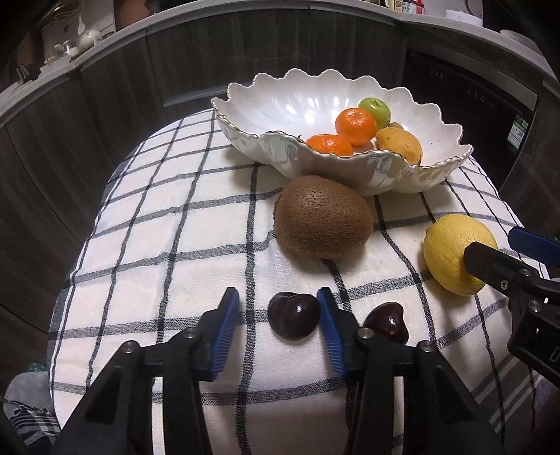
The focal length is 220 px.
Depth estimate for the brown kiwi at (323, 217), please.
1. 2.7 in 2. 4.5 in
2. 4.5 in
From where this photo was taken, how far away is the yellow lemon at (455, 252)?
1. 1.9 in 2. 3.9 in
2. 3.9 in
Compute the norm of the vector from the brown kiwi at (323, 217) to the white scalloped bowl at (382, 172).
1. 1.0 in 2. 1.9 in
2. 1.9 in
